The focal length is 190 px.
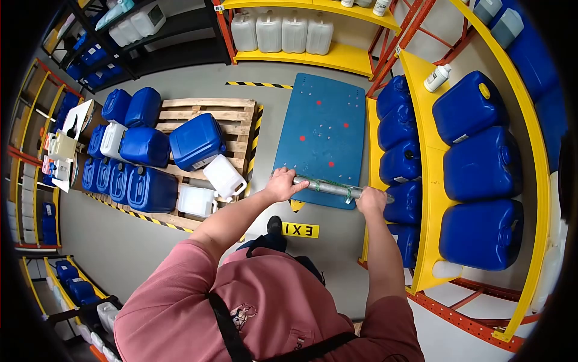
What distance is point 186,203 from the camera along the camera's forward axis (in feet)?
3.803

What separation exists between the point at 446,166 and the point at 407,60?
696mm

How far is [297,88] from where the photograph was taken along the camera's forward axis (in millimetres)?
1443

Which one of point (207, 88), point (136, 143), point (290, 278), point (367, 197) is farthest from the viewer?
point (207, 88)

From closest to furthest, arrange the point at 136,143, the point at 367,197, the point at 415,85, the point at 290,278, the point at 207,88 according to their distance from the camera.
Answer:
1. the point at 290,278
2. the point at 367,197
3. the point at 415,85
4. the point at 136,143
5. the point at 207,88

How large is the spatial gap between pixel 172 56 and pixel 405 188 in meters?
3.042

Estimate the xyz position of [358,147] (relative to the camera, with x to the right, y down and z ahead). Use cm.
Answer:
(51.9, -23.7, 136.8)

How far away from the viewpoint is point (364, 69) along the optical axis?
159.3 cm

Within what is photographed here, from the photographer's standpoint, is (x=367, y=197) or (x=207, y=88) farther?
(x=207, y=88)

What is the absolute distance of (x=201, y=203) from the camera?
116.5cm

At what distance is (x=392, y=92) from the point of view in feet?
3.834

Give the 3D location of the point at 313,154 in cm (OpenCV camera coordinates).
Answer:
(15.7, -16.8, 133.9)

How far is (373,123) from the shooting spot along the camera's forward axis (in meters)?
1.472

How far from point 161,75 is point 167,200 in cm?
190.8

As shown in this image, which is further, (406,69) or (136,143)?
(136,143)

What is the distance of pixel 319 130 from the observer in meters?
1.374

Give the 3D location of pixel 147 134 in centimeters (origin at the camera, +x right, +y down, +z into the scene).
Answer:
(-113.8, -34.1, 111.0)

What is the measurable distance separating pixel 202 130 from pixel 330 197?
1.031m

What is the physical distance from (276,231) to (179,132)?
1031mm

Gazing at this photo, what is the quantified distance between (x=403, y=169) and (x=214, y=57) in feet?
7.140

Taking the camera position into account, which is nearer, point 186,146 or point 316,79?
point 186,146

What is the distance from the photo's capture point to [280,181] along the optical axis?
0.540 meters

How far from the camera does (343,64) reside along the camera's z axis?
63.41 inches
